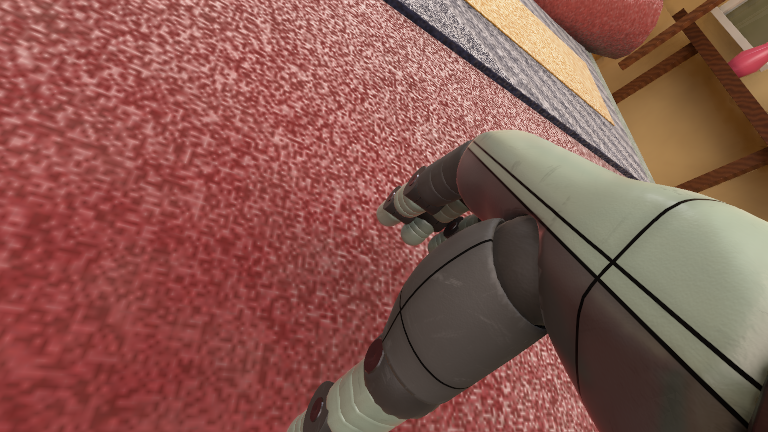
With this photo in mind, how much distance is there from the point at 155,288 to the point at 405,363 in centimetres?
17.7

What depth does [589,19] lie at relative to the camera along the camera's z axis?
3.937 ft

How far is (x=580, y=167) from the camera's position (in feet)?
0.306

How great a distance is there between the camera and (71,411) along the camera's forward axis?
171mm

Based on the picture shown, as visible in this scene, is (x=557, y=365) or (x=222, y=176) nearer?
(x=222, y=176)

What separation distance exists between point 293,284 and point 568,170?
0.704 feet

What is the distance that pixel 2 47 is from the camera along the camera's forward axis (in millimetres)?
221

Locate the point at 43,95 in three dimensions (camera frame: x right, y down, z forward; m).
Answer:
(-0.208, -0.074, 0.222)

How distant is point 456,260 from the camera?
0.095m

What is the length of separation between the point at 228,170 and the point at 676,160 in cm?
305.0

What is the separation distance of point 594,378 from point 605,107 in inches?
47.58

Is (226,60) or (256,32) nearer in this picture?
(226,60)

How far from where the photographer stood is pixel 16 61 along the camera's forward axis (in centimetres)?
22.2

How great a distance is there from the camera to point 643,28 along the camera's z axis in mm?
1232

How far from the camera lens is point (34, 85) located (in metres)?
0.222

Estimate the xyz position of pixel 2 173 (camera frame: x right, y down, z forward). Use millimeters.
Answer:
(-204, -23, 194)

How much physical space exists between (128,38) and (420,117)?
0.309 m

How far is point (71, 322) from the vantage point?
18.5cm

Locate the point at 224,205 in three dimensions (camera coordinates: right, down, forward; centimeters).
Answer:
(-11.4, -0.7, 26.0)

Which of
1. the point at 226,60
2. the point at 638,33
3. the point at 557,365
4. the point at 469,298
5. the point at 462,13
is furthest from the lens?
the point at 638,33

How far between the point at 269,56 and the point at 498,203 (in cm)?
32.3

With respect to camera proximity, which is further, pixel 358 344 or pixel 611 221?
pixel 358 344

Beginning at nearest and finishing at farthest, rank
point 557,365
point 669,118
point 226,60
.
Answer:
point 226,60
point 557,365
point 669,118
